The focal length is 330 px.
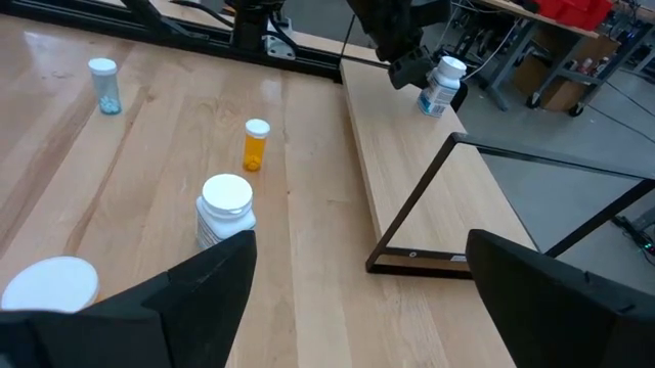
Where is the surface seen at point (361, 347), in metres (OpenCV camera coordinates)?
(0.029, 0.143, 0.291)

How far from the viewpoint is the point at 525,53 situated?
129.41 inches

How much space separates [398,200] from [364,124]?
0.458 ft

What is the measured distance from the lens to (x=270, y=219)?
14.18 inches

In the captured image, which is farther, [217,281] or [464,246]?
[464,246]

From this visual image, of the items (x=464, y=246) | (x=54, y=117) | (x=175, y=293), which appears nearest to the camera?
(x=175, y=293)

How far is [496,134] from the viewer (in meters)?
2.571

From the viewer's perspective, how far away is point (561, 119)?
3.195 m

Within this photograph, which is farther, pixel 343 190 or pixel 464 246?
pixel 343 190

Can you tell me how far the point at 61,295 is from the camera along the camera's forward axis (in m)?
0.195

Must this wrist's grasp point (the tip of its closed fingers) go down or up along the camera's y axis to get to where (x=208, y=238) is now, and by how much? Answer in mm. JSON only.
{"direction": "down", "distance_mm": 27}

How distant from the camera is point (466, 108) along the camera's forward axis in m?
2.753

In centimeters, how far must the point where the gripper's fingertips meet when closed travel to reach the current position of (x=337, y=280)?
23.5

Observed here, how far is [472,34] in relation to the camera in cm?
311.1

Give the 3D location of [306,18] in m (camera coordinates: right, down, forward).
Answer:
(-0.208, -1.559, 3.075)

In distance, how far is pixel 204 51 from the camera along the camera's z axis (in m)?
0.556

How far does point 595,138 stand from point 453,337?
3690 millimetres

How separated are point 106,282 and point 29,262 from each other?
0.203 ft

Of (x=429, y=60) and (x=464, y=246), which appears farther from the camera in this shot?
(x=429, y=60)

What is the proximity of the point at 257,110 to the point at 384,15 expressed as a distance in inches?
8.59

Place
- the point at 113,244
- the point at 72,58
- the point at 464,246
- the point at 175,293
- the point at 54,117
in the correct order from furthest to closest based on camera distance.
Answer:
the point at 72,58
the point at 54,117
the point at 464,246
the point at 113,244
the point at 175,293

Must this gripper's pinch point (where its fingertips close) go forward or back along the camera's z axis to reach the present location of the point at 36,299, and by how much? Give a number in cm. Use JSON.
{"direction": "forward", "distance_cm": 8.1}

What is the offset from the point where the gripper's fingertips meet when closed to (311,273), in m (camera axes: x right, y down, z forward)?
(-0.028, 0.069, 0.219)

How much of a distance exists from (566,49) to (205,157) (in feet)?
11.480

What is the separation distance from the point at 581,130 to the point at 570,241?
3.584 m

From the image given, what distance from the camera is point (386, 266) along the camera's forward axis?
1.122ft

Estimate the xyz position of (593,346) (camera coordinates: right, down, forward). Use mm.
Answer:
(49, 30, 61)
